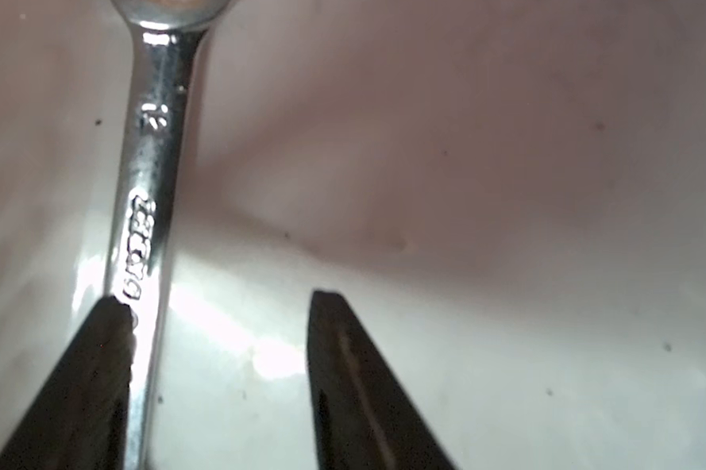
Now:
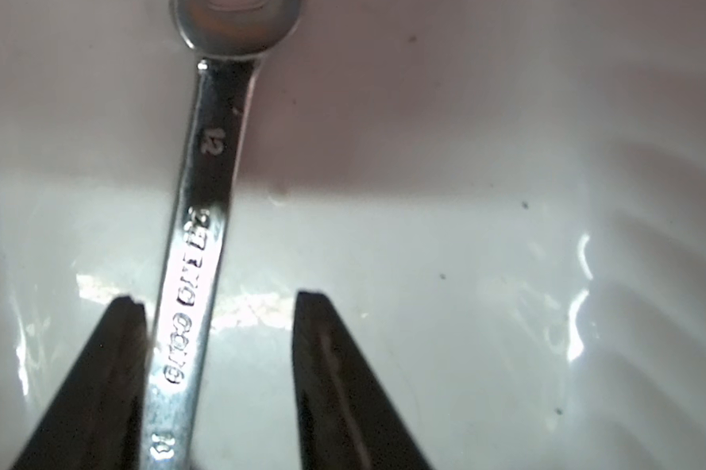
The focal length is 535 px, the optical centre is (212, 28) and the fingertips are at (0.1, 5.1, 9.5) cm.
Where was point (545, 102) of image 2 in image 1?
out of view
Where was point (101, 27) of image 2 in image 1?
[258, 9]
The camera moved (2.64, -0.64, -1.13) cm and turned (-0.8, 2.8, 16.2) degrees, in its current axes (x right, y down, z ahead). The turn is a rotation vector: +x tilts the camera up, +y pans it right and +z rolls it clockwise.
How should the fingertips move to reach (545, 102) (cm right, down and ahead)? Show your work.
Same point in image 1: out of view, so can't triangulate
Estimated depth ≈ 11.6 cm
Right of the camera = (x - centre x) · depth / focal length = (545 - 212) · 11.6 / 535 = 7.2 cm
Down from the camera = (y - centre y) · depth / focal length = (102 - 28) · 11.6 / 535 = 1.6 cm
From the fingertips = (right, down, depth) - fingertips = (7.2, 1.6, 11.6) - (0.1, 5.1, 9.5) = (7.1, -3.5, 2.1) cm
Is that point where the fingertips would close? no
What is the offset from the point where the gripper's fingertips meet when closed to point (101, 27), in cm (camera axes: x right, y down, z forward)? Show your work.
Same point in image 1: (258, 9)
Lens distortion: small
With the camera's turn undone = (258, 9) rotated by (0.8, -2.8, -16.2) degrees = (224, -7)
Disparity in x = 224 - 101 = 123 px
Pixels from centre = 224 - 212 = 12 px
Depth = (focal length · move right - pixels from centre · move ahead) / disparity = (535 · 2.64 - 12 · (-1.13)) / 123 = (1412.4 - (-13.56)) / 123 = 1425.96 / 123 = 11.6 cm
Right of the camera = (x - centre x) · depth / focal length = (101 - 212) · 11.6 / 535 = -2.4 cm
Down from the camera = (y - centre y) · depth / focal length = (27 - 28) · 11.6 / 535 = 0.0 cm
From the fingertips = (right, down, depth) - fingertips = (-2.4, 0.0, 11.6) - (0.1, 5.1, 9.5) = (-2.5, -5.1, 2.1) cm
Is that point where the fingertips would close? no
